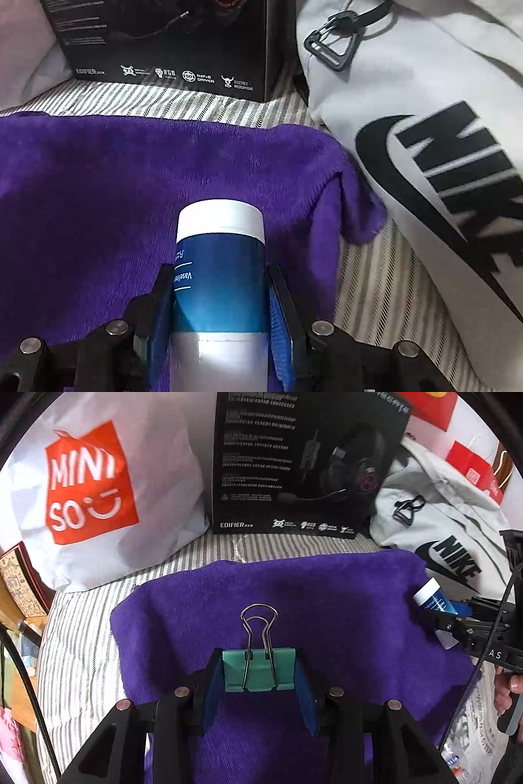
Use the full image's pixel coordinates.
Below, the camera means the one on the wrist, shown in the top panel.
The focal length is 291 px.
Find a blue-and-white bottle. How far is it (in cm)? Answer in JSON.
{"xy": [220, 303], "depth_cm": 8.5}
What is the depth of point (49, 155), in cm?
20.8
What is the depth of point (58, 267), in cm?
16.5
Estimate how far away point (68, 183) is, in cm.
19.8
